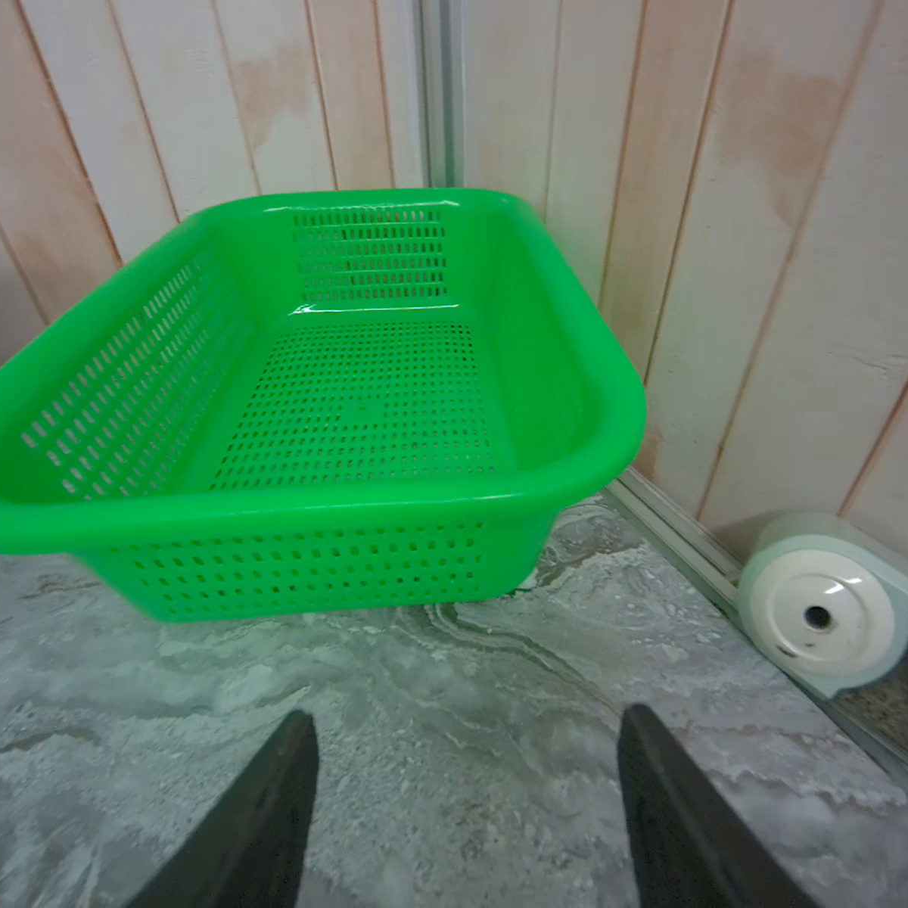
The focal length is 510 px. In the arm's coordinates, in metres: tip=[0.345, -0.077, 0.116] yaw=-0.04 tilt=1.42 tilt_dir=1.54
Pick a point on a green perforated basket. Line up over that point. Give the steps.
Green perforated basket: at (321, 566)
Going straight down, the gripper lands: below the image
Error right in the image ≈ -0.063 m
Error up in the image ≈ 0.089 m
Image right, in the arm's axes = (cos(yaw), sin(yaw)) = (cos(-0.04), sin(-0.04)) = (0.999, -0.040)
Image up, in the arm's axes = (-sin(yaw), cos(yaw)) = (0.040, 0.999)
Move = error right × image right + error up × image up = -0.063 × (0.999, -0.040) + 0.089 × (0.040, 0.999) = (-0.059, 0.091) m
Target = tip + move = (0.345, -0.077) + (-0.059, 0.091) = (0.286, 0.014) m
Distance to move = √((-0.059)² + 0.091²) = 0.108 m
Lined up already (within 0.02 m)? 0.108 ≥ 0.02, so no
